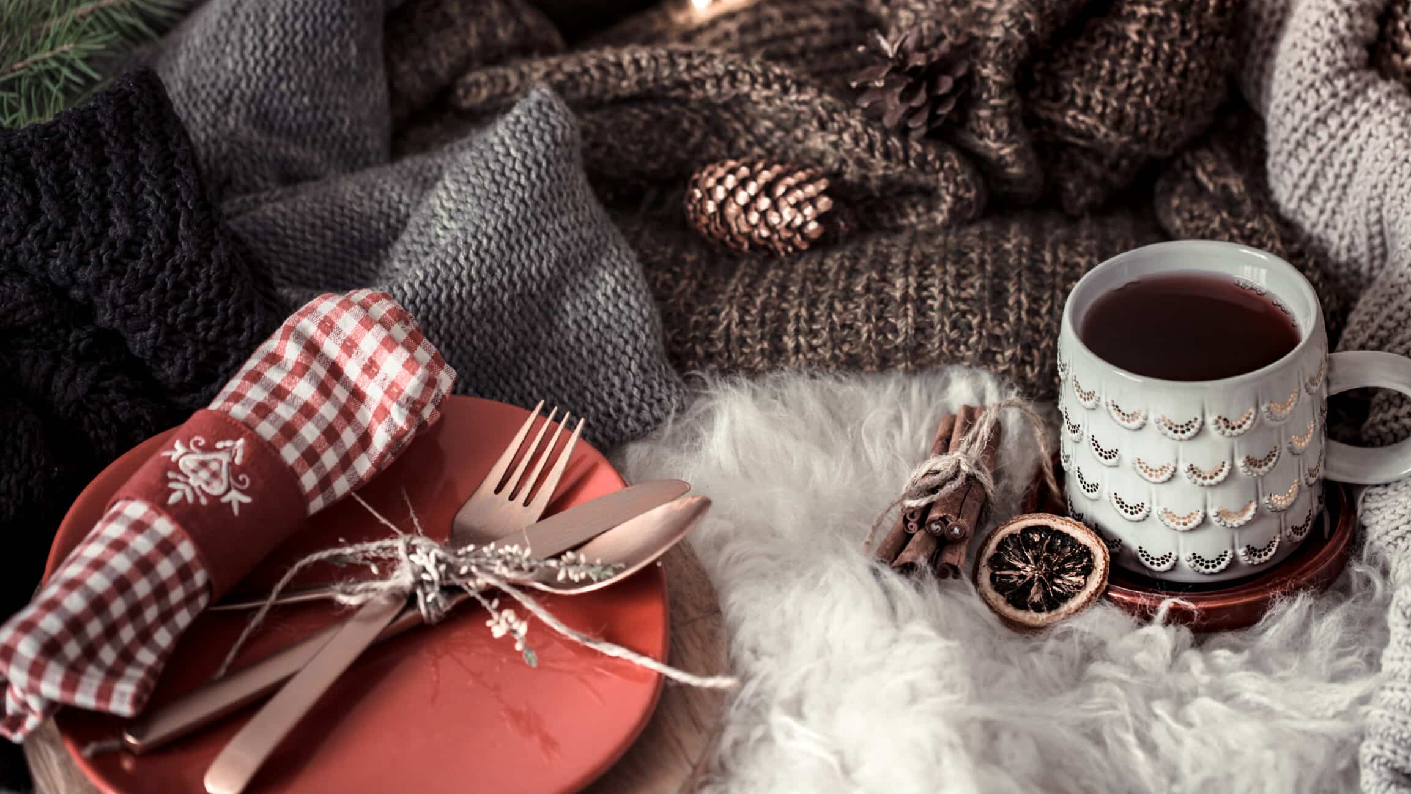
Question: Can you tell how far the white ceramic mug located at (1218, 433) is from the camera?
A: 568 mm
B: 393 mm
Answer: A: 568 mm

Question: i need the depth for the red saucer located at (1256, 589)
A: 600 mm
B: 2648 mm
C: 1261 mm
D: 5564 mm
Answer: A: 600 mm

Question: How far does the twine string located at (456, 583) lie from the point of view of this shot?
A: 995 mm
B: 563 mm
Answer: B: 563 mm

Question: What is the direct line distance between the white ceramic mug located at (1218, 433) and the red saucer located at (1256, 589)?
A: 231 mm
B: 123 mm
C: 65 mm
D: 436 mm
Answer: C: 65 mm

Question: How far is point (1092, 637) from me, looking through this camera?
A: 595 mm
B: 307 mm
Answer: A: 595 mm

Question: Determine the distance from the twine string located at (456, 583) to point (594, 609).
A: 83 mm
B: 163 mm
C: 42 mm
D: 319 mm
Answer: C: 42 mm

